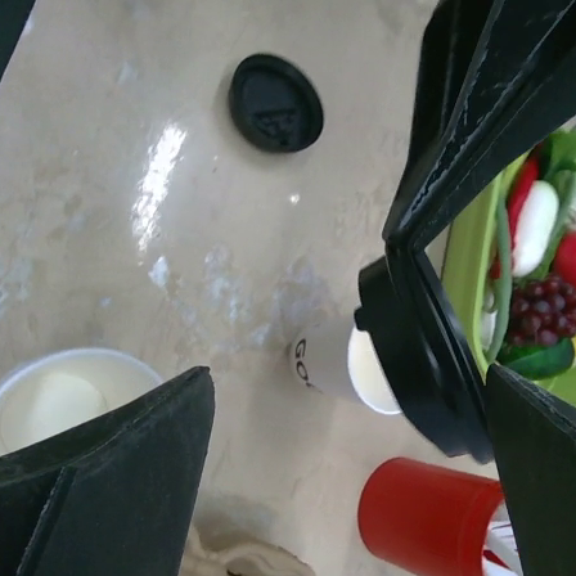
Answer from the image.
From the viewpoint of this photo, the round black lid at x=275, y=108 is 464 millimeters away.
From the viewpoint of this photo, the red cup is 443 millimeters away.
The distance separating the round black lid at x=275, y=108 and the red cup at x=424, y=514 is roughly 390 millimeters.
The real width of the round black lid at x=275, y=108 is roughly 91 millimeters.
